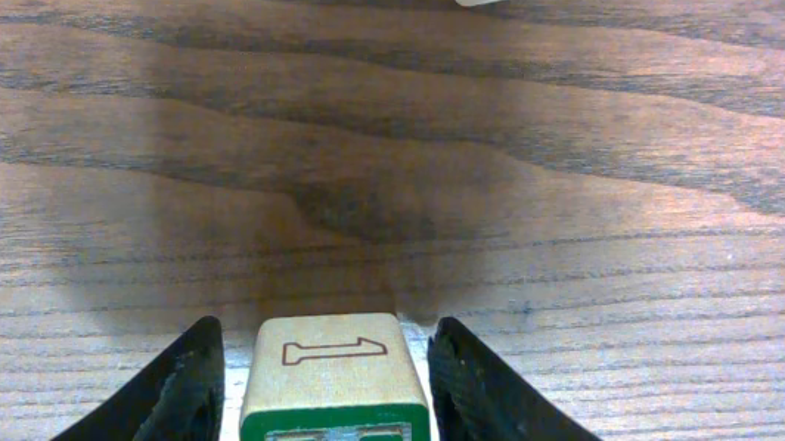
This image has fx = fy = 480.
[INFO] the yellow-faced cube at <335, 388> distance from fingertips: 2.2 cm.
